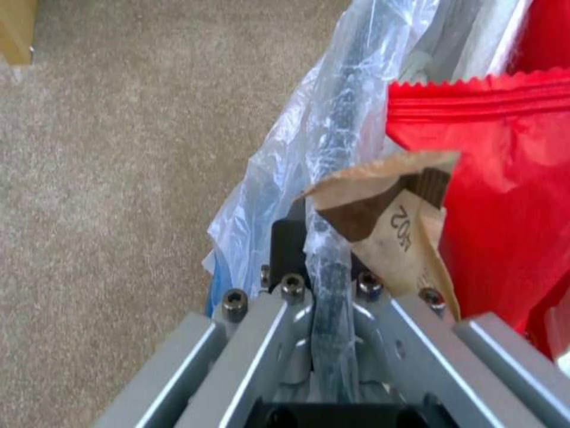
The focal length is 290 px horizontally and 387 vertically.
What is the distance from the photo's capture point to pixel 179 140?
0.413 m

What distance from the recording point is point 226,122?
0.436 m

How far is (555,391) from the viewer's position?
0.062 meters

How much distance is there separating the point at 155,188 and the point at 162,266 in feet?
0.267

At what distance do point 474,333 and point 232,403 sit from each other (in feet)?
0.211

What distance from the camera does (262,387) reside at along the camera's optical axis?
0.075 meters

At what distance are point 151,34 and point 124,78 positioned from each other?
7.6 centimetres

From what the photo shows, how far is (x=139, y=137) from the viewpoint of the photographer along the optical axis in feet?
1.326

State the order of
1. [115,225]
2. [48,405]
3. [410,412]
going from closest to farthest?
1. [410,412]
2. [48,405]
3. [115,225]

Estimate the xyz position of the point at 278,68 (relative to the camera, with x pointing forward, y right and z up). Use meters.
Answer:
(0.486, -0.011, 0.185)

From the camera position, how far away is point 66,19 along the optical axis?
0.439 metres

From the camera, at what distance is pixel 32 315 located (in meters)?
0.318

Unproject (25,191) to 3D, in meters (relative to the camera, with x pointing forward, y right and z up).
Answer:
(0.354, -0.319, 0.022)

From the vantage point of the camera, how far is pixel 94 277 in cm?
34.1

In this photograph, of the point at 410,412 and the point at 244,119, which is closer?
the point at 410,412

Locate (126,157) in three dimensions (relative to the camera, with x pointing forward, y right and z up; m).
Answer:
(0.392, -0.214, 0.059)

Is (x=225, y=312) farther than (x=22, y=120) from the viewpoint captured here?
No

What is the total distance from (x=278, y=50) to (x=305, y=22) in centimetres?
7.7

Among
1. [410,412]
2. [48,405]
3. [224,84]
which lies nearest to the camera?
[410,412]

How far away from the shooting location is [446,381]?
0.067 m

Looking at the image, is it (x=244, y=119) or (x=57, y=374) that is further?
(x=244, y=119)

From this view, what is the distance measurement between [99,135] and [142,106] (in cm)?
6.4

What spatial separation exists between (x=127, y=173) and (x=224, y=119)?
145mm
